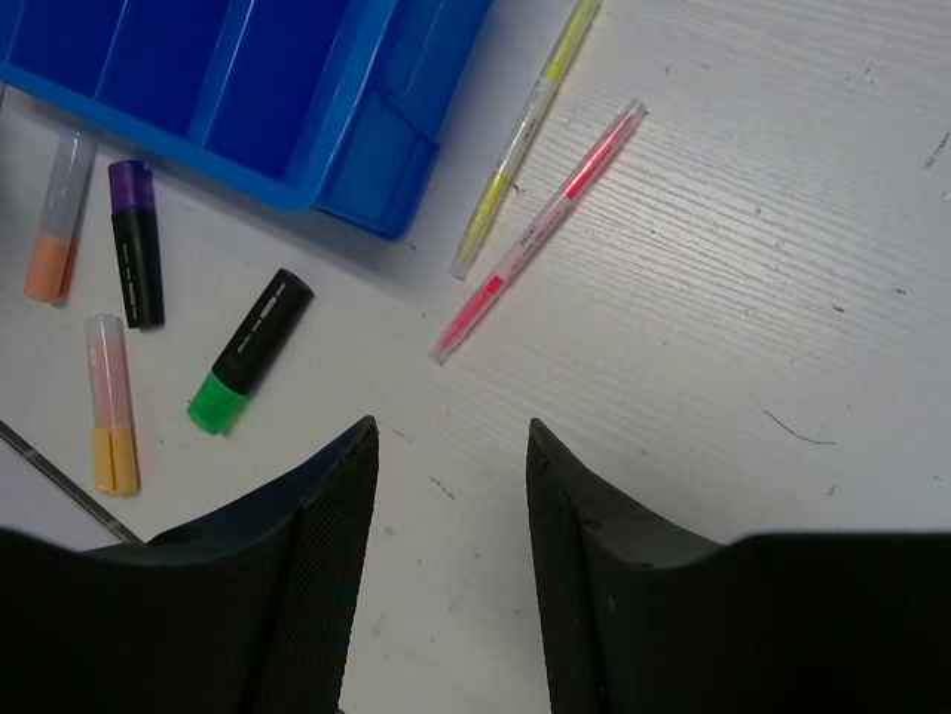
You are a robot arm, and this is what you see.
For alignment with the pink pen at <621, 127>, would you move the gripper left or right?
Right.

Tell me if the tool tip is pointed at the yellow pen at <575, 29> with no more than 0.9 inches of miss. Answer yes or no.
No.

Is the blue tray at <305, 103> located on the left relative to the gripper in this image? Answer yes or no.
Yes.

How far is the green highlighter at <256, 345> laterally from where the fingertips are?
Left 4.6 inches.

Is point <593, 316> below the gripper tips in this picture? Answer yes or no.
No.

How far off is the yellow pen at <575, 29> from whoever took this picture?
10.5 inches.

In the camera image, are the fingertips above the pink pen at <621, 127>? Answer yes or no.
No.

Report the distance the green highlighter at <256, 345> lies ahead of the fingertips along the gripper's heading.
5.2 inches.

